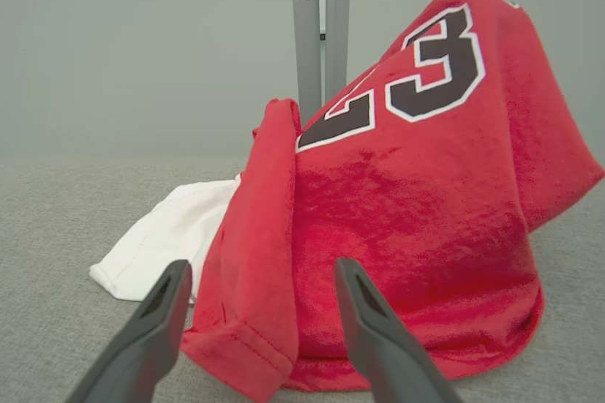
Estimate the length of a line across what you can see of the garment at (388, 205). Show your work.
Physical size ≈ 14.7 cm
Endpoints: (253, 145), (535, 270)
Size in pixels = √((535 − 253)² + (270 − 145)²) = 308 px
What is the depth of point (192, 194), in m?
0.276
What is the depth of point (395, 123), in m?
0.171
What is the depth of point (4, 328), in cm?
20.7
